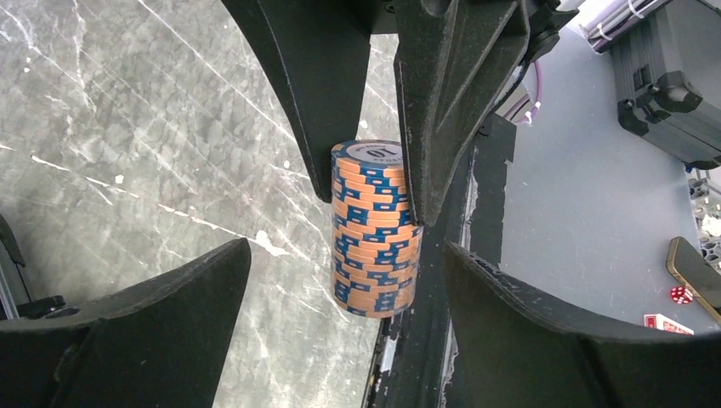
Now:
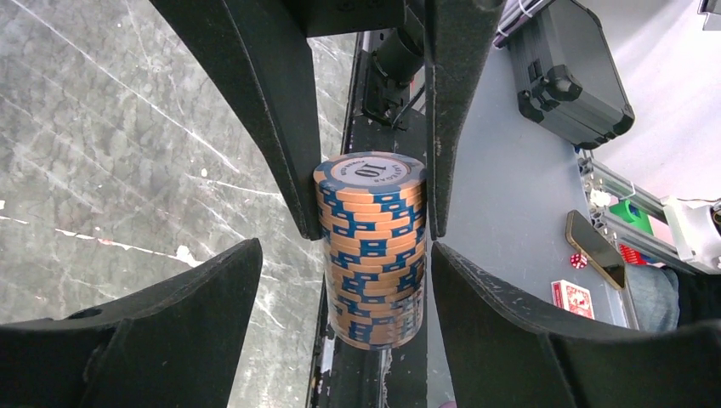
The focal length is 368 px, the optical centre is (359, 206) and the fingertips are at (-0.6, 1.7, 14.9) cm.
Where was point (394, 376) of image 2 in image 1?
[454, 388]
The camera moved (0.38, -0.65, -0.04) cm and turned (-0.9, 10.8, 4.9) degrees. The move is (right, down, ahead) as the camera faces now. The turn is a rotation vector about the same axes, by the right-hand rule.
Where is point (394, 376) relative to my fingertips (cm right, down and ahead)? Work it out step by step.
Same point in image 1: (454, 388)
Lens distortion: small
Corrected for the turn = (454, 388) rotated by (0.9, -10.8, -4.9) degrees = (396, 369)
Disparity in y = 369 - 376 = -7 px, too small to triangulate
Depth by eye ≈ 35.5 cm
Right of the camera ≈ 3.4 cm
Down from the camera ≈ 16.6 cm
From the fingertips = (right, down, depth) - fingertips = (3.4, 16.6, 35.5) - (-0.6, 1.7, 14.9) = (4.0, 14.9, 20.6) cm
Between the fingers? no
